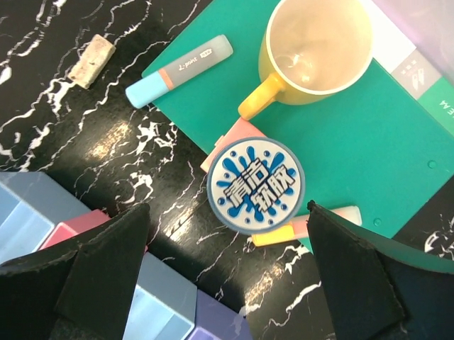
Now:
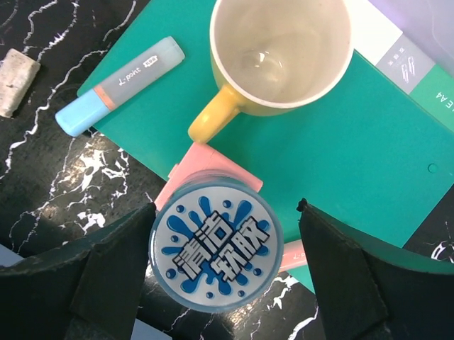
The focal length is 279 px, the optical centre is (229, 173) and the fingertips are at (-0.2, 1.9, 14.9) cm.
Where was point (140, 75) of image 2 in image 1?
[196, 63]
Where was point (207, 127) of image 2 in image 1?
[254, 105]
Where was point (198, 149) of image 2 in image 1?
[243, 123]
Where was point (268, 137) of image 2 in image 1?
[295, 124]
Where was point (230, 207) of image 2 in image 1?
[268, 156]
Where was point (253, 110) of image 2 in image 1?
[289, 97]
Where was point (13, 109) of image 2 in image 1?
[91, 82]
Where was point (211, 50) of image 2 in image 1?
[265, 43]
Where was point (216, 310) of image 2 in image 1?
[251, 233]
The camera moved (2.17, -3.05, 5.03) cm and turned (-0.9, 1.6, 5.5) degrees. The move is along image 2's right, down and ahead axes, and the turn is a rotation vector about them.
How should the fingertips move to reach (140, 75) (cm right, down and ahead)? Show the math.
In image 1: (196, 63)
Lens distortion: small
Corrected for the turn = (196, 63) rotated by (0.9, -1.6, -5.5) degrees = (177, 62)
Disparity in x = 177 − 140 = 37 px
Pixels from centre = 177 − 229 = -52 px
Depth = (focal length × move right − pixels from centre × move ahead) ÷ disparity = (279 × 2.17 − (-52) × 5.03) ÷ 37 = (605.43 − (-261.56)) ÷ 37 = 866.99 ÷ 37 = 23.4 cm
Right of the camera = (x − centre x) × depth ÷ focal length = (140 − 229) × 23.4 ÷ 279 = -7.5 cm
Down from the camera = (y − centre y) × depth ÷ focal length = (75 − 173) × 23.4 ÷ 279 = -8.2 cm
Offset = (right, down, depth) − fingertips = (-7.5, -8.2, 23.4) − (-0.2, 1.9, 14.9) = (-7.3, -10.1, 8.5) cm
Would closing now pinch that exact spot? no
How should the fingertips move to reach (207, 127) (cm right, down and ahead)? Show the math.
In image 1: (254, 105)
Lens distortion: small
Corrected for the turn = (254, 105) rotated by (0.9, -1.6, -5.5) degrees = (239, 99)
Disparity in x = 239 − 207 = 32 px
Pixels from centre = 239 − 229 = 10 px
Depth = (focal length × move right − pixels from centre × move ahead) ÷ disparity = (279 × 2.17 − 10 × 5.03) ÷ 32 = (605.43 − 50.3) ÷ 32 = 555.13 ÷ 32 = 17.3 cm
Right of the camera = (x − centre x) × depth ÷ focal length = (207 − 229) × 17.3 ÷ 279 = -1.4 cm
Down from the camera = (y − centre y) × depth ÷ focal length = (127 − 173) × 17.3 ÷ 279 = -2.9 cm
Offset = (right, down, depth) − fingertips = (-1.4, -2.9, 17.3) − (-0.2, 1.9, 14.9) = (-1.2, -4.8, 2.4) cm
Would closing now pinch that exact spot? no
